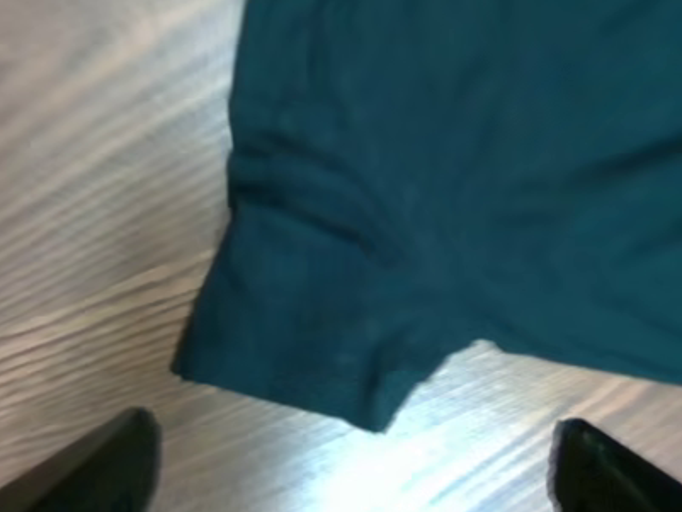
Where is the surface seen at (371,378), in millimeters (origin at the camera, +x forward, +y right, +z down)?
(312, 18, 69)

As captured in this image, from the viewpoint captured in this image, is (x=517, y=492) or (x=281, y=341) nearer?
(x=281, y=341)

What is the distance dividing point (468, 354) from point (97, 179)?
22.2 centimetres

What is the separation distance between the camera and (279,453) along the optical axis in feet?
1.015

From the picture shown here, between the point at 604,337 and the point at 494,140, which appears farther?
the point at 604,337

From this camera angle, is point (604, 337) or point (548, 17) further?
point (604, 337)

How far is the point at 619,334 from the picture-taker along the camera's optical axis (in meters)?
0.333

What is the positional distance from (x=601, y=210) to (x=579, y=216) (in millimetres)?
15

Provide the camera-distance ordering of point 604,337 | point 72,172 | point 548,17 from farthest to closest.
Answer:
point 604,337 > point 548,17 > point 72,172

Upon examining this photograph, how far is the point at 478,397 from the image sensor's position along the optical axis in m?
0.324

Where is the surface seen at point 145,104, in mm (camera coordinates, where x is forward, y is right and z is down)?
(278, -98, -76)

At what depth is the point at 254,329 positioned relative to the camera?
29.9 centimetres

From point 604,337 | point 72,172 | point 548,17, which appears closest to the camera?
point 72,172

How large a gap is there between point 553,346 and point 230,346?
188mm

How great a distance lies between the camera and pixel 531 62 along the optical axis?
305 millimetres

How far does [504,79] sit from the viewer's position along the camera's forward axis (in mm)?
304

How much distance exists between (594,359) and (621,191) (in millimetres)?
103

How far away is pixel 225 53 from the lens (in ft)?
0.922

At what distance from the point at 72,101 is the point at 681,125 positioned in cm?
34.1

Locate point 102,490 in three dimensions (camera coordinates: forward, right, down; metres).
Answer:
(0.079, -0.033, 0.033)

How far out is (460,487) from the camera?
329 millimetres

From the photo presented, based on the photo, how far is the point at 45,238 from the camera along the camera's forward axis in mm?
279

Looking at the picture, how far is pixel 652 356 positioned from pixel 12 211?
1.218ft
